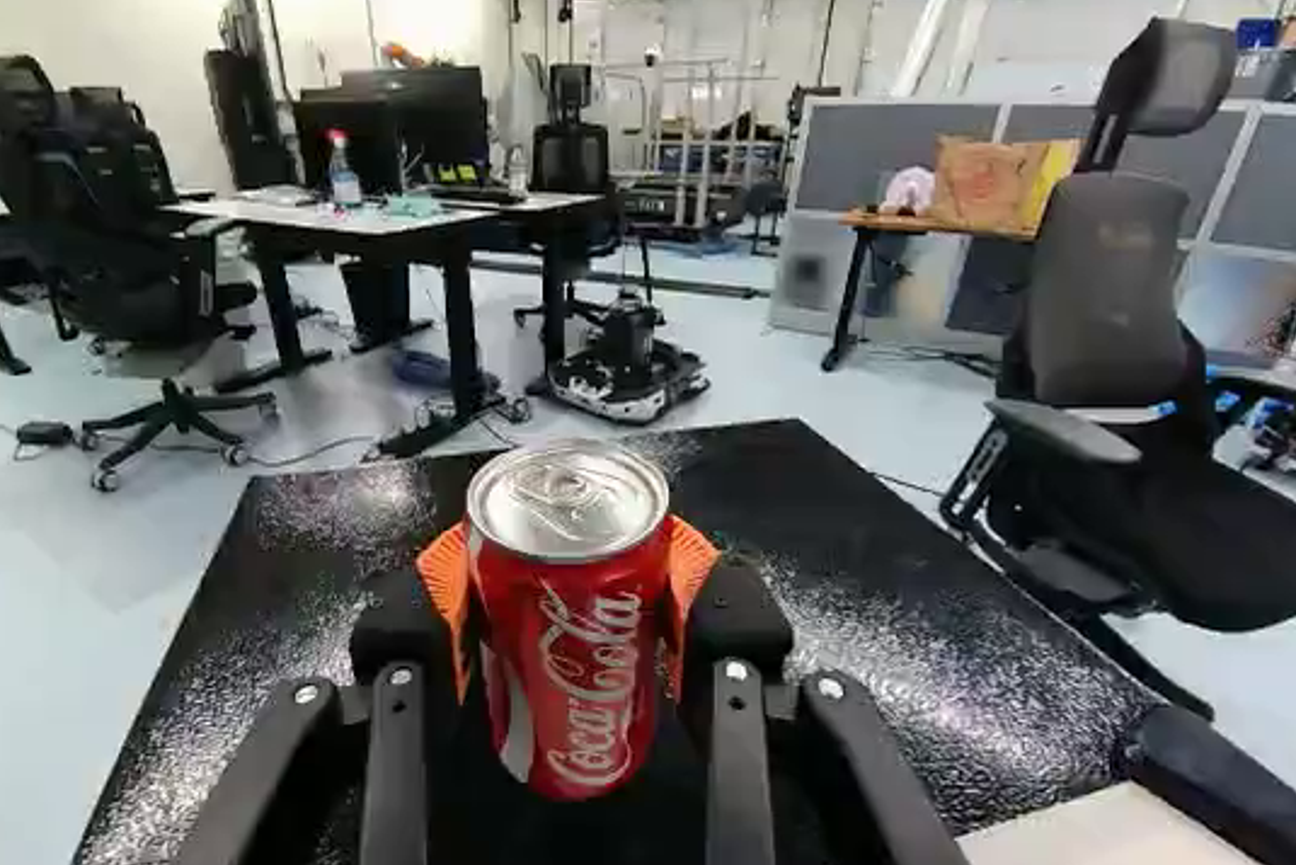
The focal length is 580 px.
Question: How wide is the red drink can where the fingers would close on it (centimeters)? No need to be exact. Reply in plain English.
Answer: About 5 centimeters, judging by the image.

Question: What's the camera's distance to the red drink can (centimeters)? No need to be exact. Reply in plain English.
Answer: I'd say 15 centimeters.

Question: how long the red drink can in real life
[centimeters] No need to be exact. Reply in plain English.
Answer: About 11 centimeters, I think.

